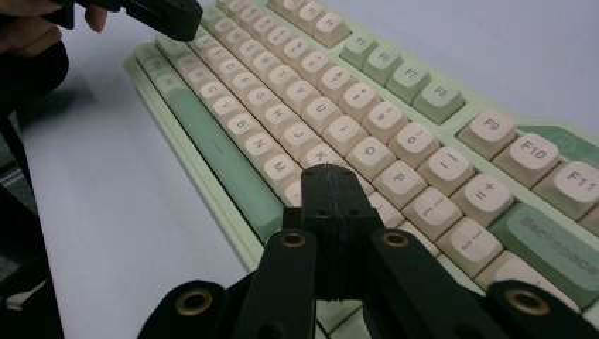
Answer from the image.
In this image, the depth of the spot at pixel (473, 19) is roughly 219 mm.
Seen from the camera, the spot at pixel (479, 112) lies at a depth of 152 mm.
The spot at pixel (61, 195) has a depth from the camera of 205 mm.
